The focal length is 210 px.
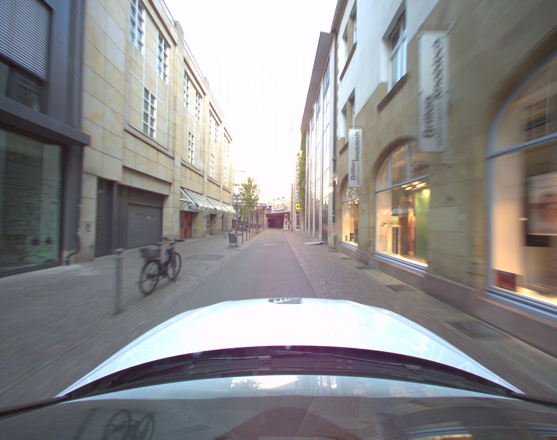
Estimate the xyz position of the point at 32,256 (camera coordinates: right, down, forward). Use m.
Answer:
(-8.01, 1.20, 6.68)

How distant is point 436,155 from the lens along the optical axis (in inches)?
162

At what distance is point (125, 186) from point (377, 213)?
11.2 meters

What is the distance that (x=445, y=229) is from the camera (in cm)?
388

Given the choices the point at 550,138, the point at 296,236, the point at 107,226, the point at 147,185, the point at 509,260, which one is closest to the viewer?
the point at 550,138

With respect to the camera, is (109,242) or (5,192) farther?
(109,242)

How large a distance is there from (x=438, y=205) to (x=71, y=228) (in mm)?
10232

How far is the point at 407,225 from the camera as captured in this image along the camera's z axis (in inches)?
246

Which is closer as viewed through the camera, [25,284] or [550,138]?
[550,138]

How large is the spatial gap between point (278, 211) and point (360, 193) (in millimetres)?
32972

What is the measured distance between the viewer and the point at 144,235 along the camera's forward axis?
11854 mm

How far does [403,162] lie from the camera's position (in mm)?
6775

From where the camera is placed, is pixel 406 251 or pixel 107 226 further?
pixel 107 226

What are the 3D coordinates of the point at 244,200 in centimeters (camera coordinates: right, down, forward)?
(-597, -279, 3258)

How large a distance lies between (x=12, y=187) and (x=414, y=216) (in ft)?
41.2

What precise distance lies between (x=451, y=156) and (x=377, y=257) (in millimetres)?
3947

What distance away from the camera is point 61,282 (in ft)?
16.2

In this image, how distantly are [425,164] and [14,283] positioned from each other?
30.3 feet

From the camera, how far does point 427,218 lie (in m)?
4.34

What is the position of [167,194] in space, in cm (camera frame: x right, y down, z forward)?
(-727, -152, 1320)

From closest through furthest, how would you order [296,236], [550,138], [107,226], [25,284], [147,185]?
1. [550,138]
2. [25,284]
3. [107,226]
4. [147,185]
5. [296,236]

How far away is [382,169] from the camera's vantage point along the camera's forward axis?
24.0ft

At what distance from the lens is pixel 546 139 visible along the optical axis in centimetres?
257
